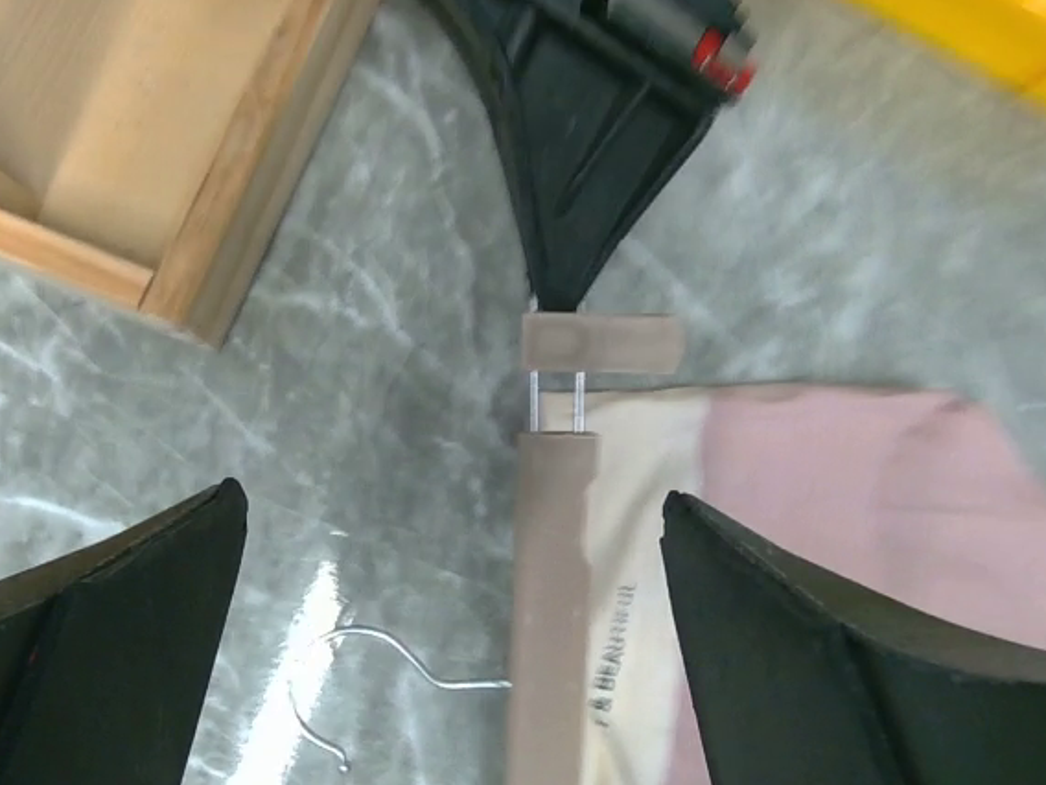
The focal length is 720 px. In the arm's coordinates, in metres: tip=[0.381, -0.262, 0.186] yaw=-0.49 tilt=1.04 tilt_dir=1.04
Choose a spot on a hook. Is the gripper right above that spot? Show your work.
Hook: pixel (313, 738)
Spot straight below the gripper: (443, 523)
Error right in the picture ≈ -0.053 m
Error up in the picture ≈ -0.090 m
Picture right, in the arm's axes = (cos(yaw), sin(yaw)) = (cos(-0.49), sin(-0.49)) = (0.882, -0.471)
Picture up, in the arm's axes = (-sin(yaw), cos(yaw)) = (0.471, 0.882)
Move = error right · picture right + error up · picture up = -0.053 · (0.882, -0.471) + (-0.090) · (0.471, 0.882) = (-0.089, -0.054) m
Goal = tip + move = (0.381, -0.262) + (-0.089, -0.054) = (0.292, -0.316) m
Distance to move = √((-0.089)² + (-0.054)²) = 0.104 m
Lined up (within 0.02 m)? 0.104 ≥ 0.02, so no
